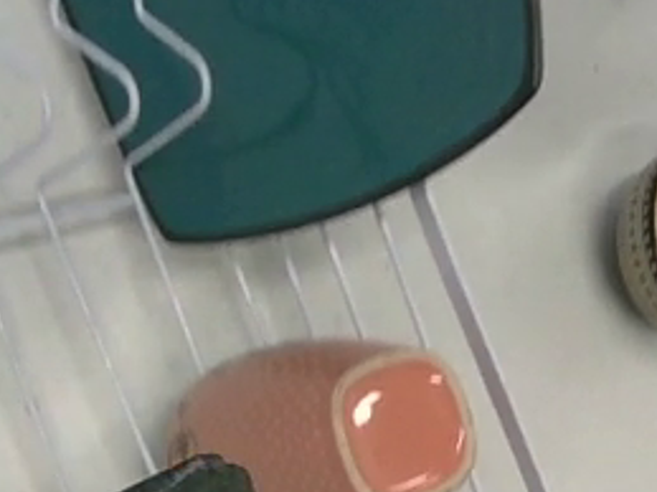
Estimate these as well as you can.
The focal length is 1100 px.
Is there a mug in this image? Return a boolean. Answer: true
